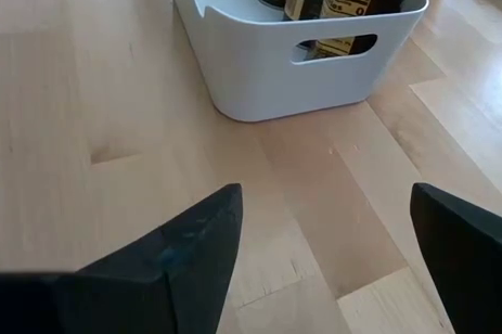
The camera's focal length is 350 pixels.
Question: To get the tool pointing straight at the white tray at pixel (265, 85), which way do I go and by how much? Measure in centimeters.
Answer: 3.1 left; 1.5 up

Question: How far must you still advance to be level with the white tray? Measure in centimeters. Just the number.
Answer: 10.3

